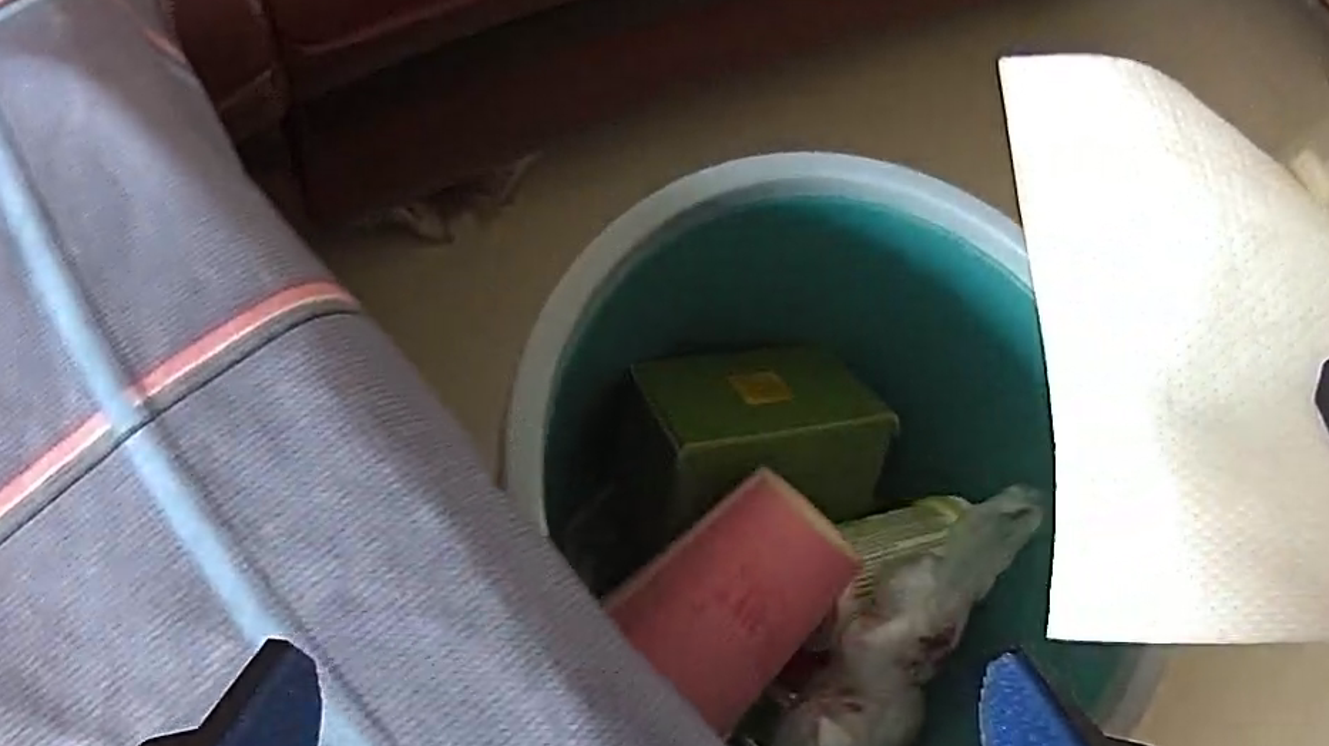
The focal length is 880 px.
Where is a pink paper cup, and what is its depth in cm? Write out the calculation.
Location: (728, 600)
Edges: (682, 536), (797, 652)
Size in pixels = √((797 - 682)² + (652 - 536)²) = 163 px
Actual size ≈ 5.9 cm
Distance from the camera = focal length · actual size / size in pixels = 880 · 5.9 / 163 = 31.9 cm
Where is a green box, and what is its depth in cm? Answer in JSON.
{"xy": [757, 422], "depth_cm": 33.4}
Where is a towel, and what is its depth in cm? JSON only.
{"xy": [1198, 407], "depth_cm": 15.1}
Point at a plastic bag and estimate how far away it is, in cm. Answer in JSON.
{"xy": [885, 635], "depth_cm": 29.9}
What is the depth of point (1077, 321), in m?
0.168
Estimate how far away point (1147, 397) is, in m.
0.160
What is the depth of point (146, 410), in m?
0.162
